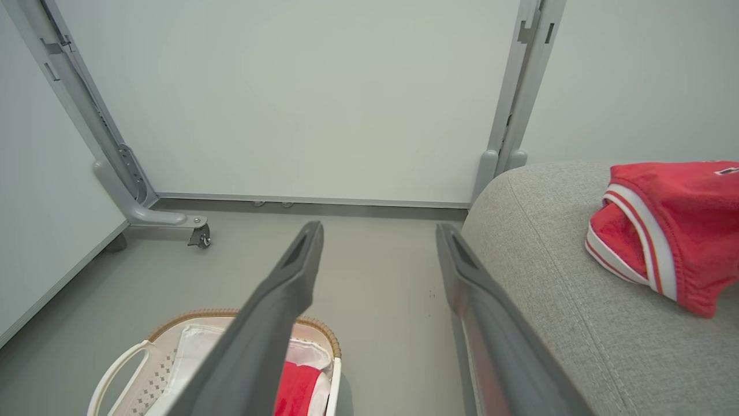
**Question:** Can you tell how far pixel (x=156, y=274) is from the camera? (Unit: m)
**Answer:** 0.692m

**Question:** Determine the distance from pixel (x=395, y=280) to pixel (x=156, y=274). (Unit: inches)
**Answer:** 23.3in

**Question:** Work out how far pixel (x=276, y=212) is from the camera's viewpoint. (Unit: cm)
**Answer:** 87.3cm

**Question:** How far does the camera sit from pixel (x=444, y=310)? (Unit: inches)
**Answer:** 23.4in

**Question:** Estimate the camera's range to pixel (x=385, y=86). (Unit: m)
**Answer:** 0.609m

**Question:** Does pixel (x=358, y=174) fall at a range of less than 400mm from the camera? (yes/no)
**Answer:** no

